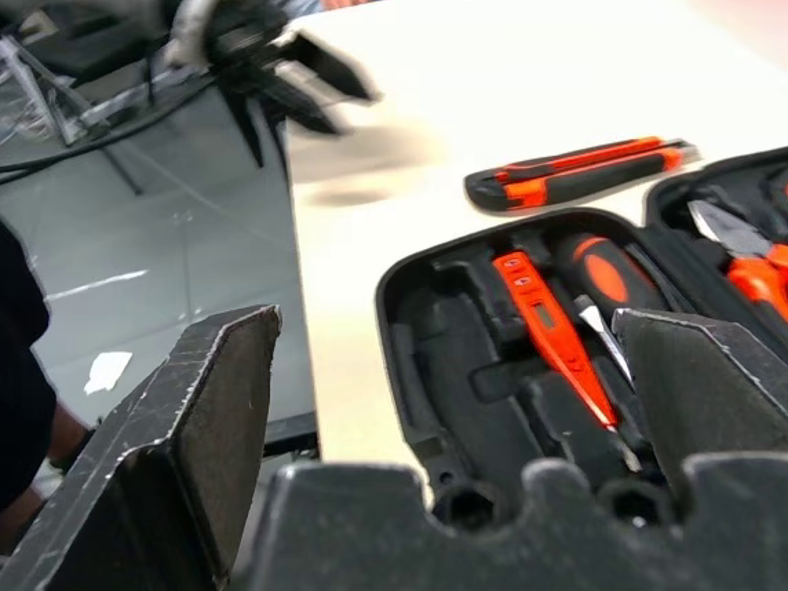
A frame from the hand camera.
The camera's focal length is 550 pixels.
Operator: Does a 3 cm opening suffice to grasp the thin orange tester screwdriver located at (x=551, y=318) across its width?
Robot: Yes.
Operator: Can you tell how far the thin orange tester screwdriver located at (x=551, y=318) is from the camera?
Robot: Roughly 25.0 cm.
